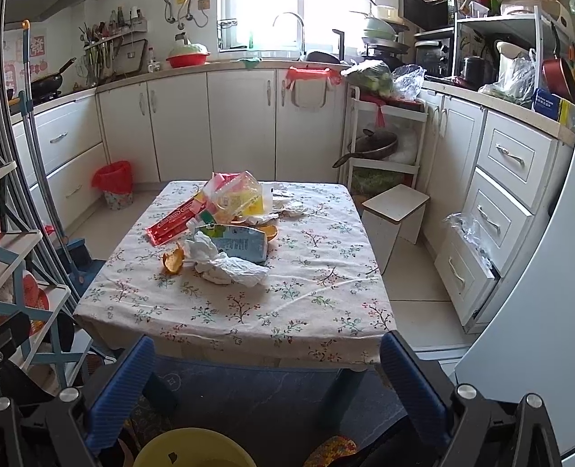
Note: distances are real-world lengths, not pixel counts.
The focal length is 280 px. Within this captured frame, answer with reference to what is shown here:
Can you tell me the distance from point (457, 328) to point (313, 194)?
2.434ft

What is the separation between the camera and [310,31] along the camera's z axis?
1521 mm

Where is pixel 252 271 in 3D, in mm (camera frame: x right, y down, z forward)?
(-51, 55, 400)

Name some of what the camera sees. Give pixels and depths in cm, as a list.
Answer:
- tissue (229, 268): 39.9 cm

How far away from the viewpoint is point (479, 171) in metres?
0.78

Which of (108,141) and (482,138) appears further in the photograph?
(108,141)

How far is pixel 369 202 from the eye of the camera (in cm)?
106.2

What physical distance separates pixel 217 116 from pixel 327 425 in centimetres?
149.4

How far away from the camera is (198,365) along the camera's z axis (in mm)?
718

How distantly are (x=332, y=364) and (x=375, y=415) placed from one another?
44.0 cm

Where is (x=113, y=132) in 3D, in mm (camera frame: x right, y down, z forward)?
(-1083, -671, 1420)

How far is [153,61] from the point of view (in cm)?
154.5

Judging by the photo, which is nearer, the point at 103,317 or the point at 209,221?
the point at 103,317

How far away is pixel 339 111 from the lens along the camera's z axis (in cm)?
136.5

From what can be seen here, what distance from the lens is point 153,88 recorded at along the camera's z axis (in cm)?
129.7

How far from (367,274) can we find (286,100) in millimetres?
1196

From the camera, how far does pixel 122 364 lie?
7.7cm

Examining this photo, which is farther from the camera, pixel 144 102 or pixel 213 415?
pixel 144 102
